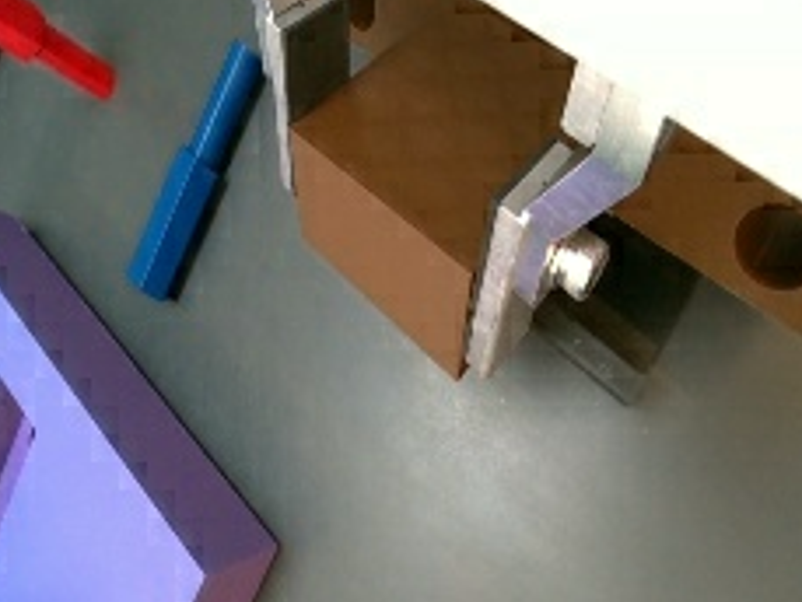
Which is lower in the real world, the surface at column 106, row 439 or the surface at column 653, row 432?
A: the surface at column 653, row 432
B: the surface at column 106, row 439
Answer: A: the surface at column 653, row 432
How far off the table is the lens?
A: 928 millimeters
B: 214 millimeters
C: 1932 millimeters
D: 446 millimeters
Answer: B: 214 millimeters
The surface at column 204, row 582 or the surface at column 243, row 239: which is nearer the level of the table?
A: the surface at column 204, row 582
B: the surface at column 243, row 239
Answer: B: the surface at column 243, row 239
